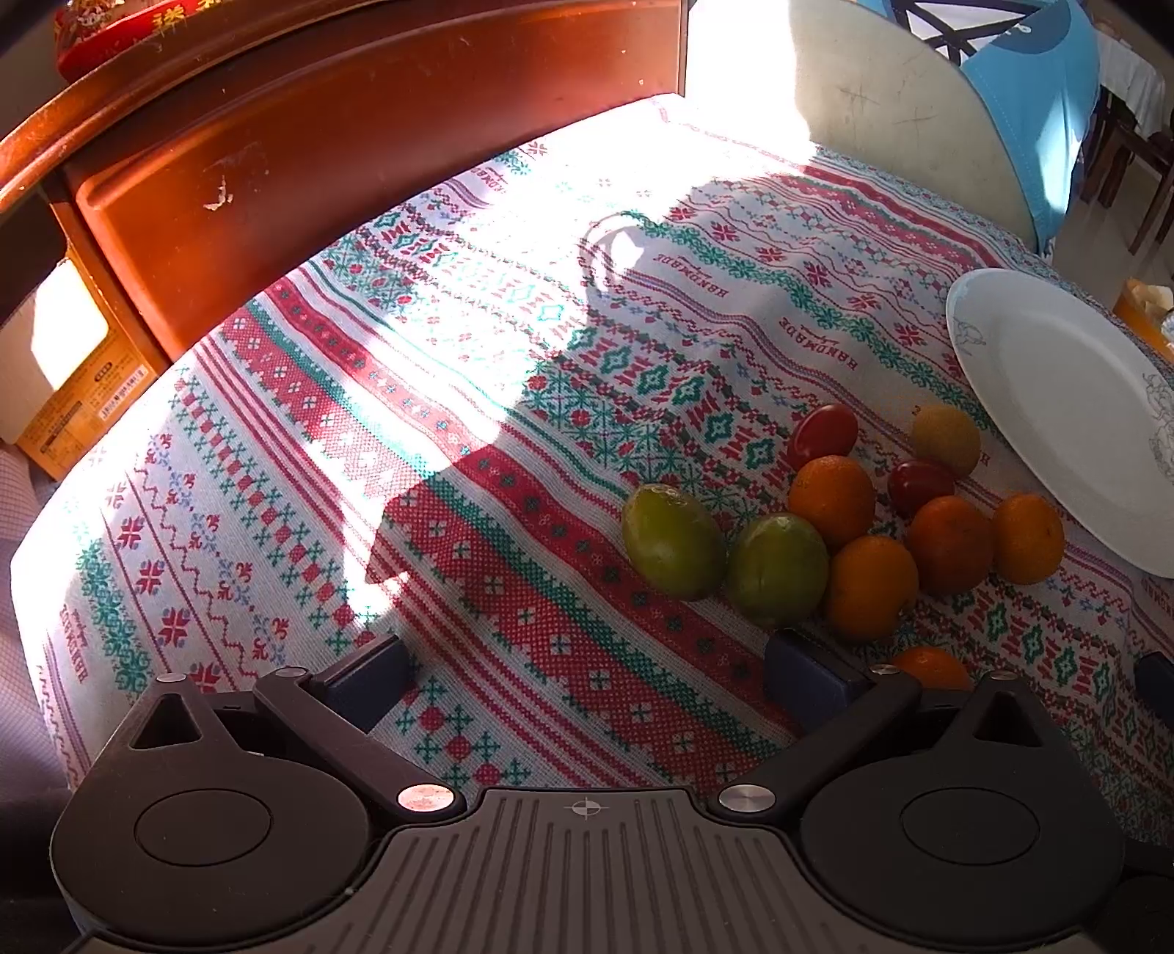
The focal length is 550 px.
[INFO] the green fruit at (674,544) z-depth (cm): 14.8
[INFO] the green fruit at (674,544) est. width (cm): 2.5
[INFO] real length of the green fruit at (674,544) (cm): 3.6
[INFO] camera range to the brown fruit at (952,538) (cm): 14.5
